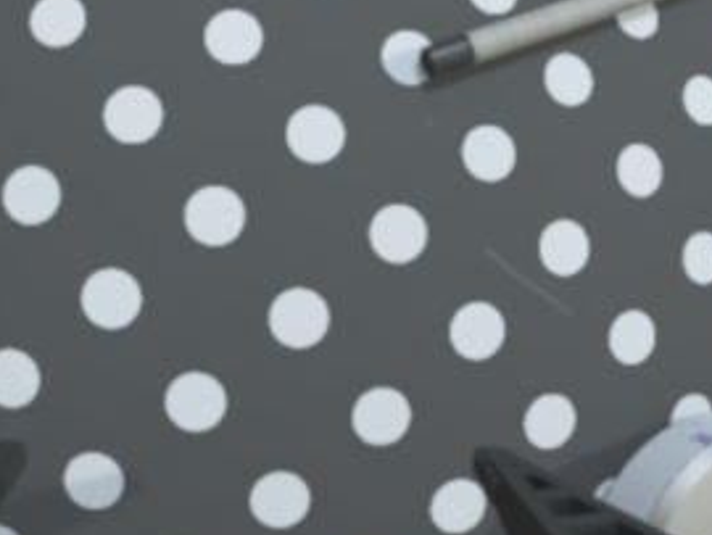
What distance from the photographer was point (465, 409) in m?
0.23

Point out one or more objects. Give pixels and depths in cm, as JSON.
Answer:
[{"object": "pen", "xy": [578, 11], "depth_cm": 23.1}]

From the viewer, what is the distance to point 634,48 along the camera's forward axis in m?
0.24

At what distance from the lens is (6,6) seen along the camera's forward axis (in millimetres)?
208

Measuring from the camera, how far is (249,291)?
220mm
